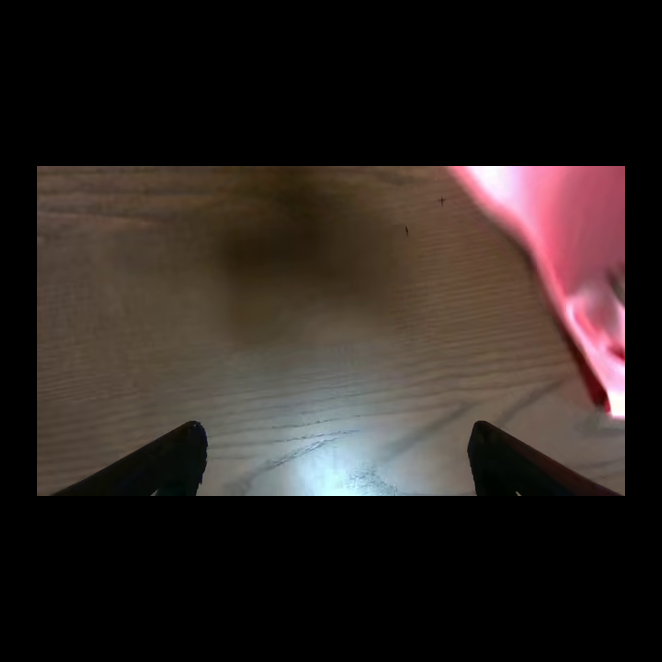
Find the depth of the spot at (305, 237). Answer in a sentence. The spot at (305, 237) sits about 0.223 m away.
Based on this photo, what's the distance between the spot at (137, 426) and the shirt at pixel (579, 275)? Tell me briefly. approx 0.366 m
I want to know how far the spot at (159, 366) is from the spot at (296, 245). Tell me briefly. Just about 0.132 m.
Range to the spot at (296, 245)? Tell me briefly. Estimated at 0.222 m.
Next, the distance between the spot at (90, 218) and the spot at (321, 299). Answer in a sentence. The distance is about 0.170 m.
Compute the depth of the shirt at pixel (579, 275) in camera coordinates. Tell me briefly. About 0.248 m from the camera.
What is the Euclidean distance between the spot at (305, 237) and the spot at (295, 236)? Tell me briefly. About 0.008 m apart.
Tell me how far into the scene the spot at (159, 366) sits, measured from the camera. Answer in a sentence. I'd estimate 0.211 m.
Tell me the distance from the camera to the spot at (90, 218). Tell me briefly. Approximately 0.205 m.
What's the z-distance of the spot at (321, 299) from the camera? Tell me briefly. 0.224 m from the camera.
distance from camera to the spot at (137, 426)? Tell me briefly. Around 0.209 m.
